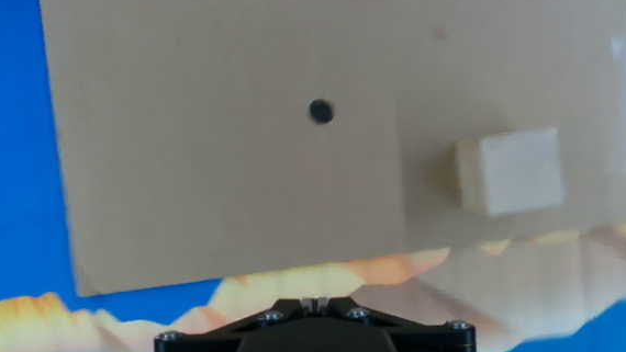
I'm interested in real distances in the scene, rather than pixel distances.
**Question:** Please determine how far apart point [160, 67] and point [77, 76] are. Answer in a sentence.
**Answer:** The vector from point [160, 67] to point [77, 76] has a length of 74 millimetres.

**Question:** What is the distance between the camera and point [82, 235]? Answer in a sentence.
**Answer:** From the viewpoint of this photo, point [82, 235] is 441 millimetres away.

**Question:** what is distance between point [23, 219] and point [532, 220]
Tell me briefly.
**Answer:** Between point [23, 219] and point [532, 220], the distance is 449 millimetres.

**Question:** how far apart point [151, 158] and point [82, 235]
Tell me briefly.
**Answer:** Going straight from point [151, 158] to point [82, 235] covers 91 millimetres.

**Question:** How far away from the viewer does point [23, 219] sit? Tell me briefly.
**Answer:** The picture puts point [23, 219] at a depth of 441 millimetres.

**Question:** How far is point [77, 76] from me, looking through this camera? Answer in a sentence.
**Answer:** Relative to the camera, point [77, 76] sits at a depth of 441 millimetres.

